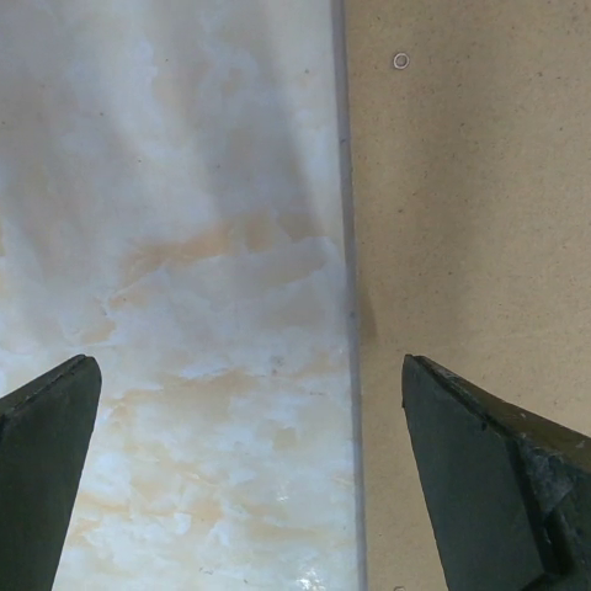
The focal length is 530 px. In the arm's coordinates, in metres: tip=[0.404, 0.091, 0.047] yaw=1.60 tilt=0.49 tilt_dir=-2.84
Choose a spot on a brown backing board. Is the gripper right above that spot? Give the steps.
Brown backing board: at (557, 140)
Where the gripper would land: (260, 325)
Error right in the image ≈ 0.077 m
Error up in the image ≈ 0.060 m
Image right, in the arm's axes = (cos(yaw), sin(yaw)) = (cos(1.60), sin(1.60)) = (-0.029, 1.000)
Image up, in the arm's axes = (-sin(yaw), cos(yaw)) = (-1.000, -0.029)
Move = error right * image right + error up * image up = 0.077 * (-0.029, 1.000) + 0.060 * (-1.000, -0.029) = (-0.062, 0.075) m
Target = tip + move = (0.404, 0.091) + (-0.062, 0.075) = (0.342, 0.166) m
Distance to move = sqrt((-0.062)^2 + 0.075^2) = 0.097 m
Lined up (within 0.02 m)? 0.097 >= 0.02, so no
